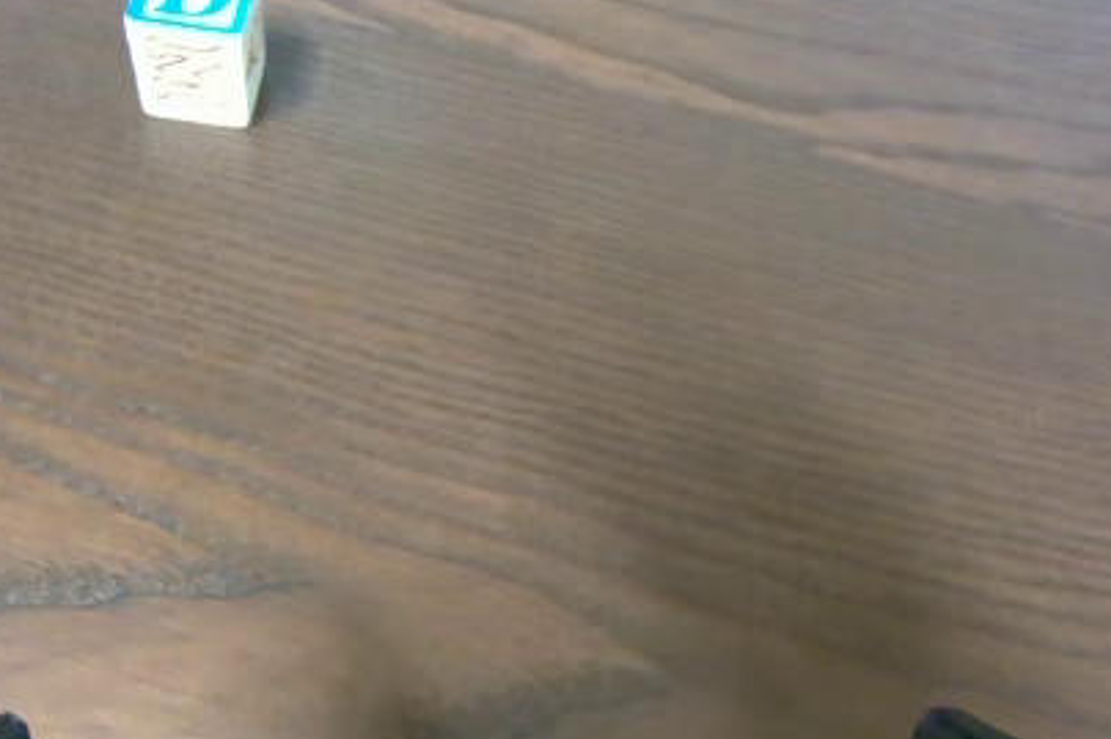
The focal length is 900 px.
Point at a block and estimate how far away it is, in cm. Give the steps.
Position in the image: (196, 26)
Edge pixels: (130, 48), (262, 48)
Size in the image = 262 - 130 = 132 px
Physical size ≈ 3.3 cm
Distance = focal length * physical size / size in the image = 900 * 3.3 / 132 = 22.5 cm
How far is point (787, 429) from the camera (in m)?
0.226
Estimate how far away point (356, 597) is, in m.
0.191
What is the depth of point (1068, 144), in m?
0.298
